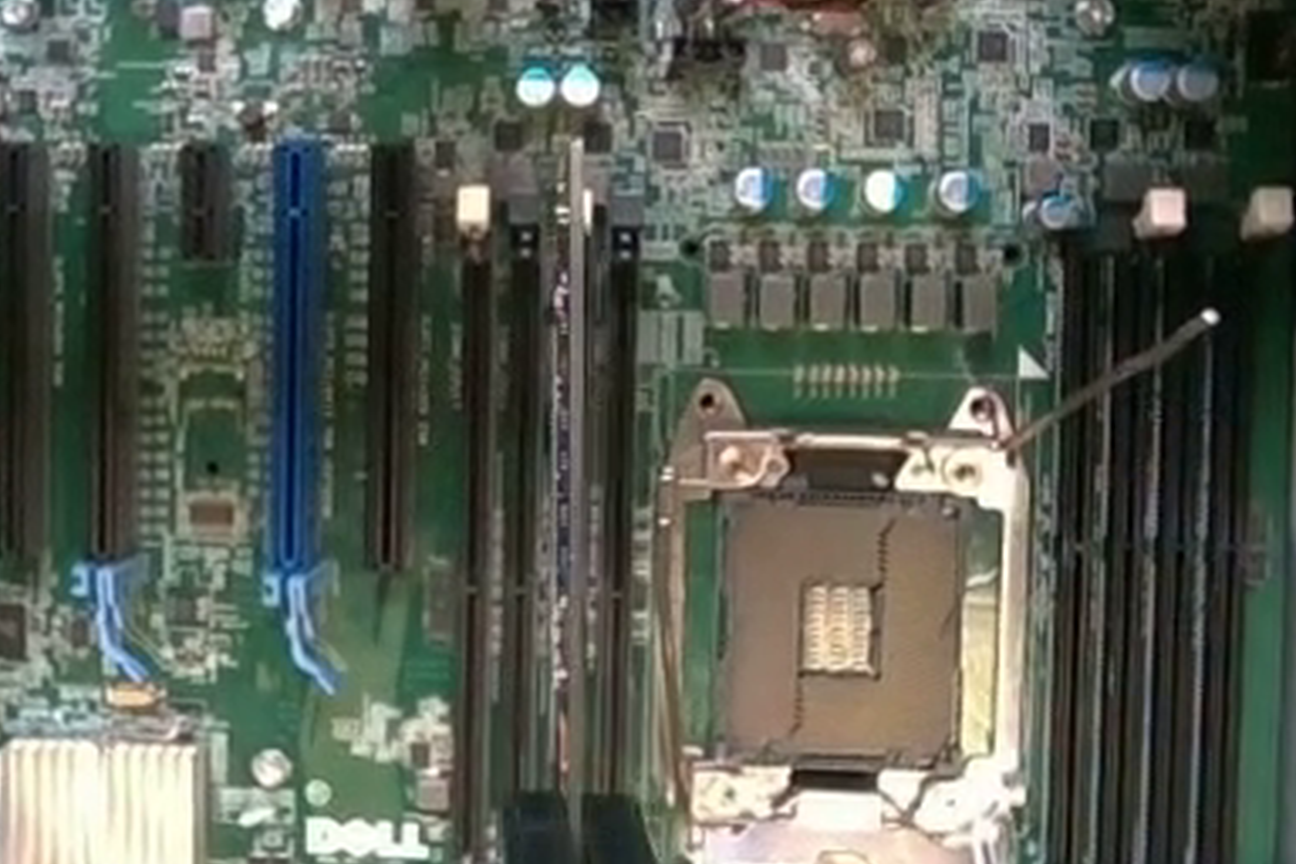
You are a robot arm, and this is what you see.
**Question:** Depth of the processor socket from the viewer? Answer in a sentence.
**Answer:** The depth is 28.1 cm.

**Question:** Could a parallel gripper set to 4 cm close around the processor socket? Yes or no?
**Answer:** no

